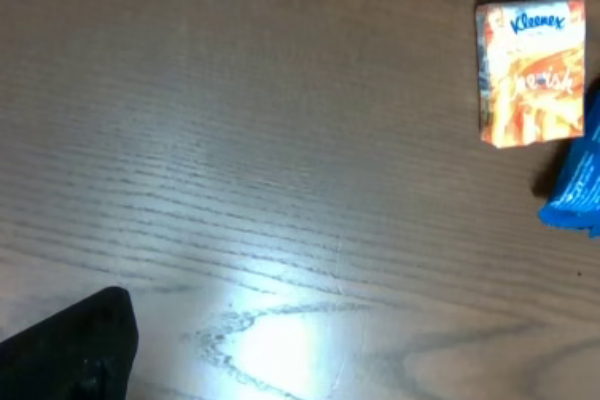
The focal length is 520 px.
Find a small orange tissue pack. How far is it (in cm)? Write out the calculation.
Location: (530, 32)
Opposite edges: (529, 2), (535, 141)
Size in the image = √((535 − 529)² + (141 − 2)²) = 139 px
Real size ≈ 7.2 cm
Distance from the camera = focal length × real size / size in the image = 520 × 7.2 / 139 = 26.9 cm
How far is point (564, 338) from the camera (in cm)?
34.5
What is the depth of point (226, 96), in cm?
26.7
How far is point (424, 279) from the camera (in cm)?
31.4
